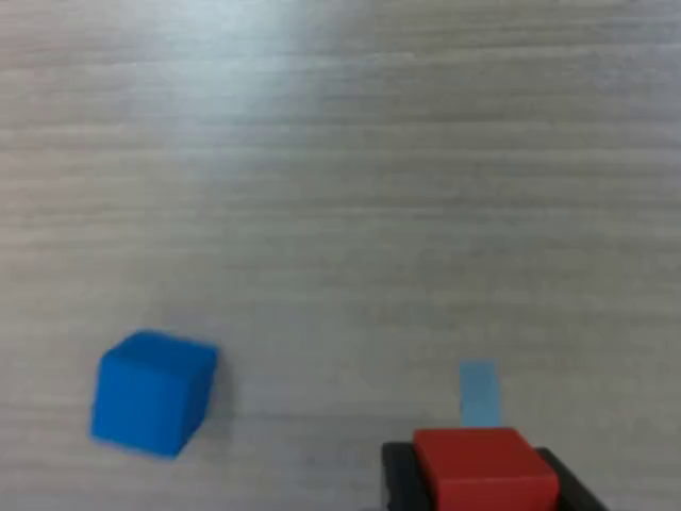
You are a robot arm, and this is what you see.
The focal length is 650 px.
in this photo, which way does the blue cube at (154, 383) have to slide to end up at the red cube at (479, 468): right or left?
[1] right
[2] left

[1]

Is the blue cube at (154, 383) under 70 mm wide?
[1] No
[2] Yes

[2]

